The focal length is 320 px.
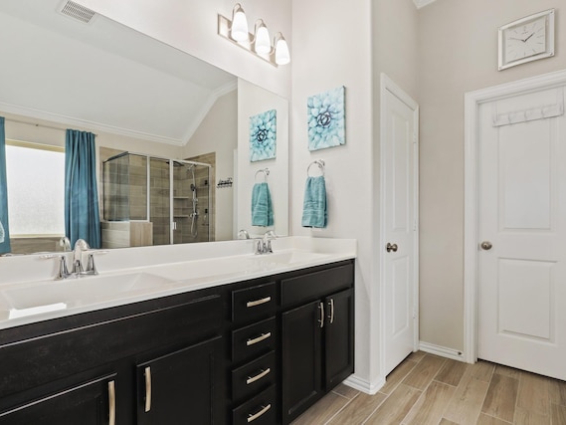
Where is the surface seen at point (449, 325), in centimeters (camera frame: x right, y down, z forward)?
(131, 90, 256)

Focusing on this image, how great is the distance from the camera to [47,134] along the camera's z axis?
1309 mm

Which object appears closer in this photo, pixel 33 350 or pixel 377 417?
pixel 33 350

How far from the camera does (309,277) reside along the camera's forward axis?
171 centimetres

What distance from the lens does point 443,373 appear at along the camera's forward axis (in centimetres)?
229

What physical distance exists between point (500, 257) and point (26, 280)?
9.38ft

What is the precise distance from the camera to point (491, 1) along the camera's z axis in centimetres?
240

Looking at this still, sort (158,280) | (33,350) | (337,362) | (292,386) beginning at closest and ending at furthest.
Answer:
(33,350), (158,280), (292,386), (337,362)

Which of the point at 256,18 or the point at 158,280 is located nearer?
the point at 158,280

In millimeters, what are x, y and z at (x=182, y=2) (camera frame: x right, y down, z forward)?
(-553, -1153, 1744)

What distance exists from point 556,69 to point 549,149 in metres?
0.52

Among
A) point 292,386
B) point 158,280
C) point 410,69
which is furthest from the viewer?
point 410,69

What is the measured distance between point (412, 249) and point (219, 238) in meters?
1.58

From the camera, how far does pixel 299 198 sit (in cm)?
241

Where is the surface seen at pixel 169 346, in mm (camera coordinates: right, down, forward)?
(-391, 463, 1094)

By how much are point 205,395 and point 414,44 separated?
2897 millimetres

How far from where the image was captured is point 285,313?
5.15 feet

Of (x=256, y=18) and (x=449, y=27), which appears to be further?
(x=449, y=27)

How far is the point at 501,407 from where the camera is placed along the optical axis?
190 centimetres

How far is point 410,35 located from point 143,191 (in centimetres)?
240

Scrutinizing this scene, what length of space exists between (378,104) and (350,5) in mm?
685

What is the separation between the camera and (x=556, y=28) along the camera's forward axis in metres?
2.15

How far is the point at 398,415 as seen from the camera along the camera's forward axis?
181 cm
